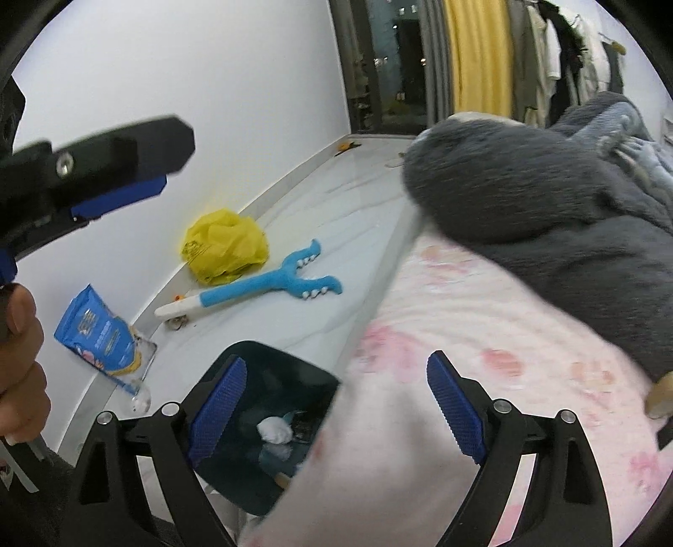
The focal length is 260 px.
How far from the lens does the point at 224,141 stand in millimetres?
942

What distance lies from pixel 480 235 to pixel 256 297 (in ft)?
2.55

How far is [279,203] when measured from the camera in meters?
1.35

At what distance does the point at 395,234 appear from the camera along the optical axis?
3.231 ft

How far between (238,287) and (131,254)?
427 millimetres

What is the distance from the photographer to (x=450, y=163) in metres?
0.18

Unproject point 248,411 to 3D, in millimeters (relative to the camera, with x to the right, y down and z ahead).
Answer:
(-175, 257, 457)

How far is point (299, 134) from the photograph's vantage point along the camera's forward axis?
4.633 feet

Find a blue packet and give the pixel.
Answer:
(98, 336)

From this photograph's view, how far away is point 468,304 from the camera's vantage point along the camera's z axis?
0.17 m

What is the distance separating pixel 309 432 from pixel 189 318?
61.6 cm

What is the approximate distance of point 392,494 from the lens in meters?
0.10

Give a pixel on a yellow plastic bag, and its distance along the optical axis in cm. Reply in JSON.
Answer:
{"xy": [224, 246], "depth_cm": 86.2}

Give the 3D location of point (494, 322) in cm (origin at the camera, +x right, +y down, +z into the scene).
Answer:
(10.9, 2.6, 15.1)

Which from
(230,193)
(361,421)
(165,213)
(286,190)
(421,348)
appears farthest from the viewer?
(286,190)

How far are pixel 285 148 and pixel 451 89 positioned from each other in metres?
1.16

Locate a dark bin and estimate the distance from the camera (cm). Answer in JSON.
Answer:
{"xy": [269, 425], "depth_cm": 48.1}

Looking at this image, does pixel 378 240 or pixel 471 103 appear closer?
pixel 378 240

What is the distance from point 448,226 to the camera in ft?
0.71

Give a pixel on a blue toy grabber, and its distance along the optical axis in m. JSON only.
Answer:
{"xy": [269, 286], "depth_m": 0.841}

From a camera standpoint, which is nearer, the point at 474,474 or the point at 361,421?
the point at 474,474
